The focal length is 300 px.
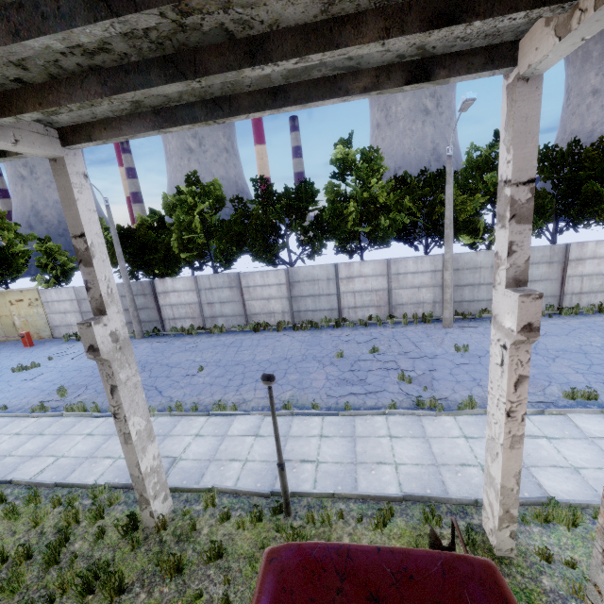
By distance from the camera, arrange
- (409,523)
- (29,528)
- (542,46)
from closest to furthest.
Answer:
(542,46), (409,523), (29,528)

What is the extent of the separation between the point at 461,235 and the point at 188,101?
1951cm

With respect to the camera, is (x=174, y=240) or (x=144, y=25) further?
(x=174, y=240)

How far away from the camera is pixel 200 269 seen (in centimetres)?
2341

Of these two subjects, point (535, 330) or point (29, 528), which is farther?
point (29, 528)

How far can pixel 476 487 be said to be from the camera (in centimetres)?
680

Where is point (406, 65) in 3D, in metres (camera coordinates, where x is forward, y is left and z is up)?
(3.95, -1.36, 3.09)

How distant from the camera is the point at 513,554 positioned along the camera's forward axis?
538cm

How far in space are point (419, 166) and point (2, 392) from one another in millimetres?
81766

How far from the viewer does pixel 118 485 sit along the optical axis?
785 cm

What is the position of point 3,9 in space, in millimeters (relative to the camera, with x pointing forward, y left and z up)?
(2570, 2542, 2486)

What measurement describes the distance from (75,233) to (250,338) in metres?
13.1

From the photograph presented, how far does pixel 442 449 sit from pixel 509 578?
3.01 metres

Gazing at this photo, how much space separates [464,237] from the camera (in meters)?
19.5

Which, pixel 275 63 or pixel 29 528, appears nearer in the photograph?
pixel 275 63

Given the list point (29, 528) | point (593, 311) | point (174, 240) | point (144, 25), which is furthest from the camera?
point (174, 240)

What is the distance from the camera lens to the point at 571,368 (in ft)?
36.4

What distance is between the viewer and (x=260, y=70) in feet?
11.0

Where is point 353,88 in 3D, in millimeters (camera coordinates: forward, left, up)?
(4094, -697, 2898)

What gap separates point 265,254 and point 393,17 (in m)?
17.8

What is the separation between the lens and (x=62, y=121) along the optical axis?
463 centimetres

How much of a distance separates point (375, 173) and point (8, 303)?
27.6 metres

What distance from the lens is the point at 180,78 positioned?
3.42 metres
